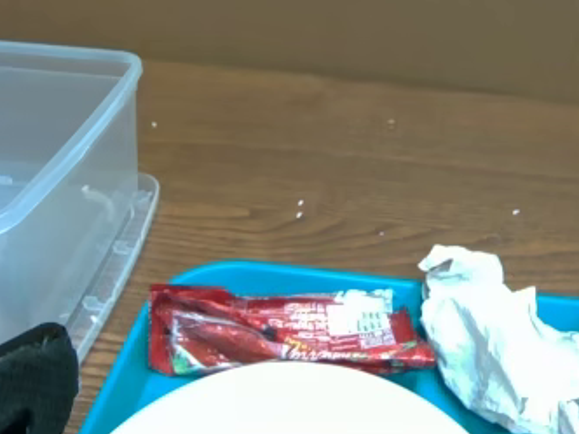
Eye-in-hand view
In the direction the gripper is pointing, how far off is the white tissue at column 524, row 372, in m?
0.11 meters
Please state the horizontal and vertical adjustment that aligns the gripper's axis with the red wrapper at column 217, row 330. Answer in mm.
66 millimeters left, then 129 millimeters down
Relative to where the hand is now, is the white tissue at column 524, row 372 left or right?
right
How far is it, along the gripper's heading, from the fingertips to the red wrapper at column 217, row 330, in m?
0.14 meters
